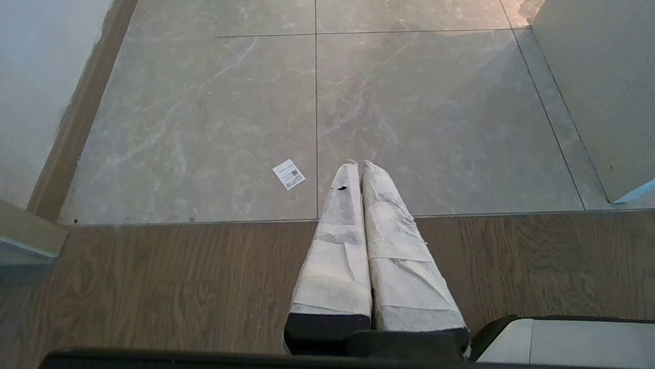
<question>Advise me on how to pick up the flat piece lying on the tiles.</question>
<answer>Slide a fingertip under one edge to lift it, then pinch it gently so it doesn't crease or tear.</answer>
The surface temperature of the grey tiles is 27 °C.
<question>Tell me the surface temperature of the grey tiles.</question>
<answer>The surface temperature of the grey tiles is 27 °C.</answer>
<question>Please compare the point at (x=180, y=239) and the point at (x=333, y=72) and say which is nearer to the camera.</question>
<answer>point at (x=180, y=239)</answer>
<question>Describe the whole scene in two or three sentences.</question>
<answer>The camera looks down at a doorway where brown wood-look flooring meets large grey marbled tiles. Two gripper fingers wrapped in whitish tape reach in from the bottom of the picture. A small white label with printing on it lies on the tiles, with pale walls on either side.</answer>
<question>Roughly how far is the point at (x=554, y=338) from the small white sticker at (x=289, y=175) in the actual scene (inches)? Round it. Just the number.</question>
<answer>24</answer>
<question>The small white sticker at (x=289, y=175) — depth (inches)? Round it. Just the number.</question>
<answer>33</answer>
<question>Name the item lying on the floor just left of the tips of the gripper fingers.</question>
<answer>A small white printed label</answer>
